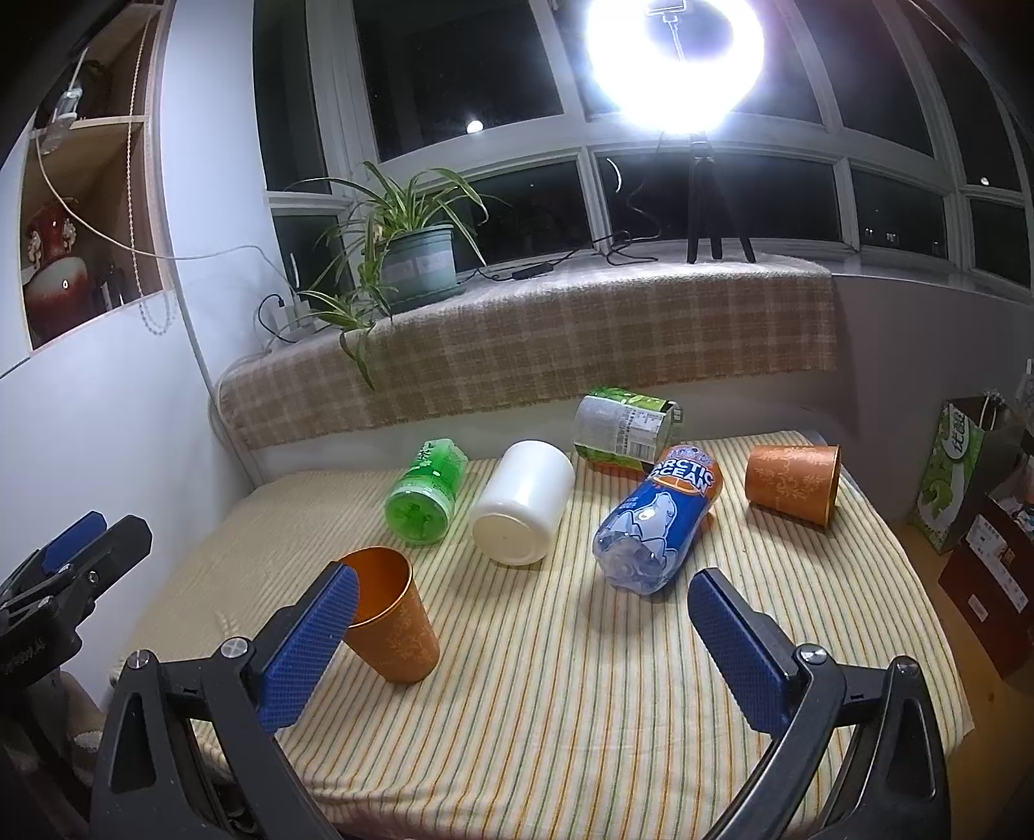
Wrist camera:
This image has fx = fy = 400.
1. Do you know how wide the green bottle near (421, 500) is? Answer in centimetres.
About 5.8 cm.
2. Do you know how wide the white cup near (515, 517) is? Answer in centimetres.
About 7.0 cm.
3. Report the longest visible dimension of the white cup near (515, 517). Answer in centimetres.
Best guess, 11.5 cm.
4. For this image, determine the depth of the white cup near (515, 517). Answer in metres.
It's 0.306 m away.
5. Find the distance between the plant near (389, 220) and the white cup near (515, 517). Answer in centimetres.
Best guess: 50.5 cm.
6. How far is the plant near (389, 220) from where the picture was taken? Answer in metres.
About 0.526 m.
